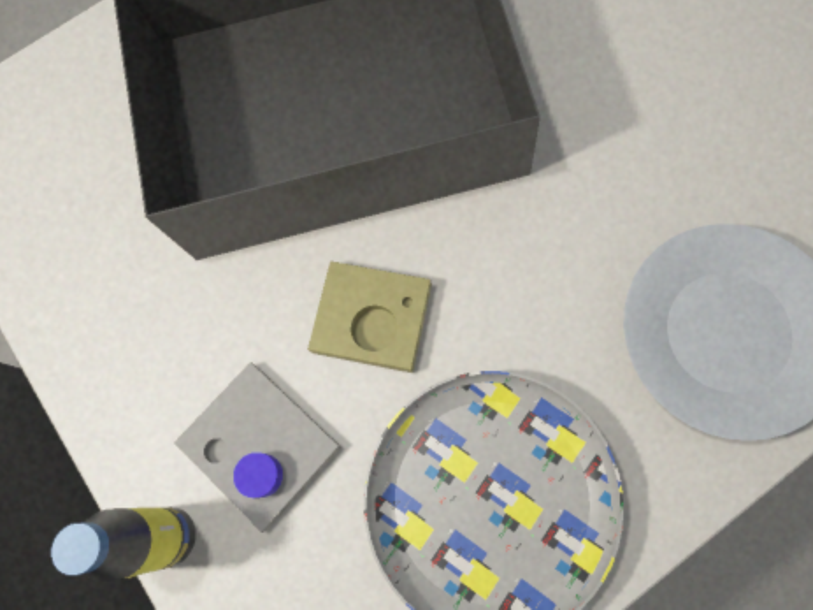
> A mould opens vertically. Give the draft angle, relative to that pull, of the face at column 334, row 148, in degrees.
90°
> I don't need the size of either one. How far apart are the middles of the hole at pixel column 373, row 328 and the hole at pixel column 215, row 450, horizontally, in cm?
16.1 centimeters
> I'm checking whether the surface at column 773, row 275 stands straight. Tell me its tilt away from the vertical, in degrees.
67°
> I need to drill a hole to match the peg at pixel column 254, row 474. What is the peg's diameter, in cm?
3.4 centimeters
